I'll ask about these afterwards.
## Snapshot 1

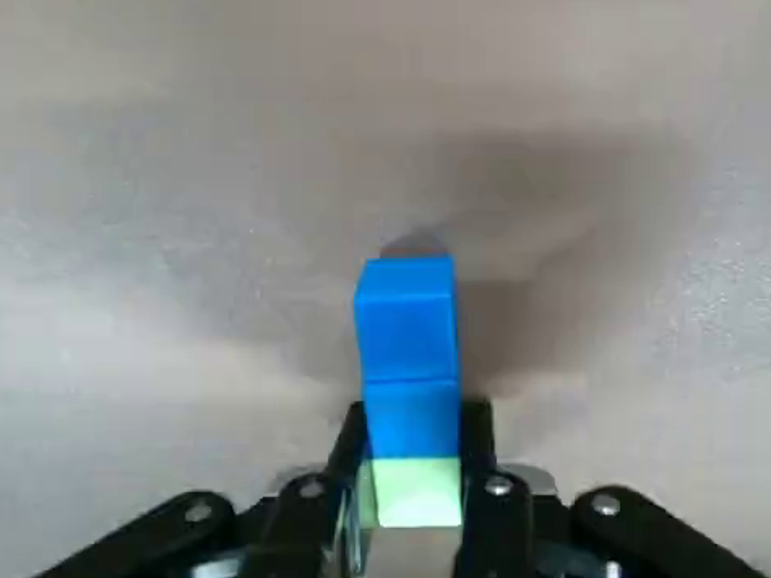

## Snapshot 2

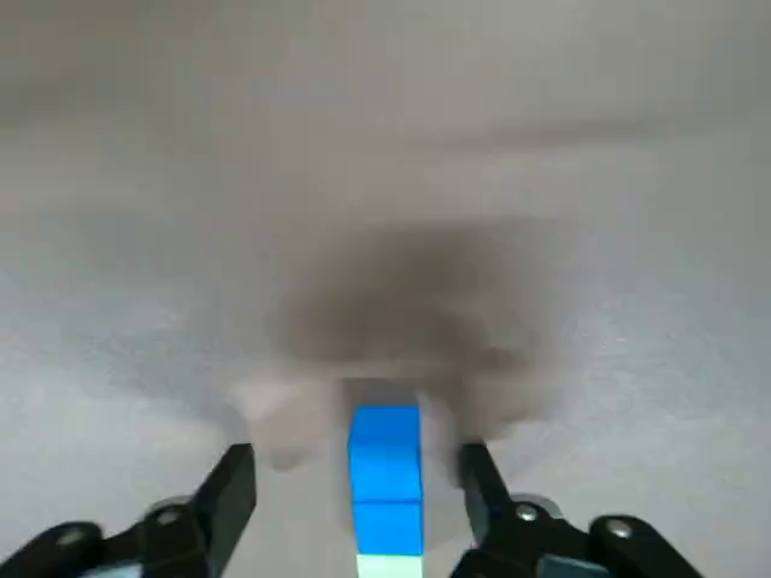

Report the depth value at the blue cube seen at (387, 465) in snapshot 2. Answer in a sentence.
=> That's 12.0 centimeters.
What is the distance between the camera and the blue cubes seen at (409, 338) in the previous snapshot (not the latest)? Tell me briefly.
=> Maybe 12.2 centimeters.
